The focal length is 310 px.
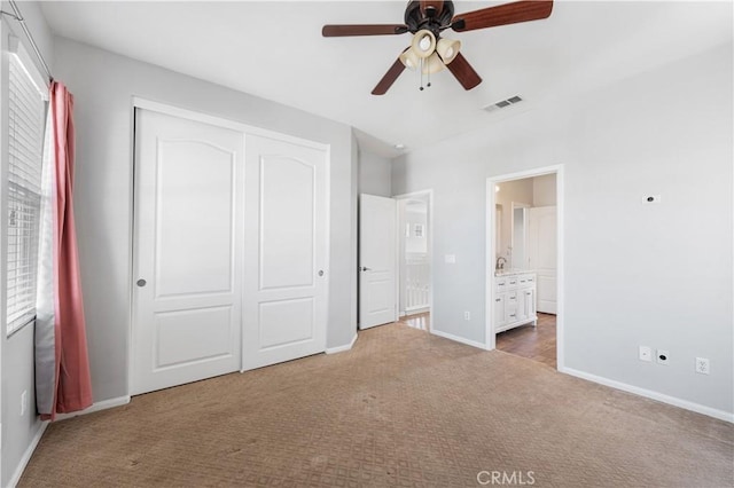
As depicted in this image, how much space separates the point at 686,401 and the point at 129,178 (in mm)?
4710

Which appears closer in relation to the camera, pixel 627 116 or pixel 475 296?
pixel 627 116

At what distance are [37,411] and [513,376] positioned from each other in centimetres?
367

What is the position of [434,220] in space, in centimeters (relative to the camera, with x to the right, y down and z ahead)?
(95, -33, 444)

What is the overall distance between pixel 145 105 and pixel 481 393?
371 cm

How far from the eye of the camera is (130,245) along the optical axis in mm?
2492

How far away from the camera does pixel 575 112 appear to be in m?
3.07

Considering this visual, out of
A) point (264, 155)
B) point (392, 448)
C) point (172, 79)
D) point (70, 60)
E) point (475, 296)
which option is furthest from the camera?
point (475, 296)

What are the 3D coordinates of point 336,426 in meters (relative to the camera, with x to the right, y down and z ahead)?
(-0.21, 1.27, 2.17)

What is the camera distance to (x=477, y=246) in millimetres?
3902

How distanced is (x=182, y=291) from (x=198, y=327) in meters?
0.36

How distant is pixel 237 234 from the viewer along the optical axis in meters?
3.05

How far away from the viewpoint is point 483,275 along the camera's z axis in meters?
3.83

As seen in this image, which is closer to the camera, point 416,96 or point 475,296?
point 416,96

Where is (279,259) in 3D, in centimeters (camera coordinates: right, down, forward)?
(-92, 16, 330)

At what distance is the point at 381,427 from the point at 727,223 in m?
2.90

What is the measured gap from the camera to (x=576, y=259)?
10.1 feet

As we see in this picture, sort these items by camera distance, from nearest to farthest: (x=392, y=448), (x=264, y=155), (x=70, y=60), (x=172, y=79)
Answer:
(x=392, y=448) → (x=70, y=60) → (x=172, y=79) → (x=264, y=155)

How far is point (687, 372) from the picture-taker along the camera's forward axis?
2441 millimetres

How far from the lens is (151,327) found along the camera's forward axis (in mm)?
2656

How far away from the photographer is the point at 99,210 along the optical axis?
2.36 m

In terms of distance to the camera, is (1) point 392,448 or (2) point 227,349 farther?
(2) point 227,349

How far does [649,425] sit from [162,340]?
381cm
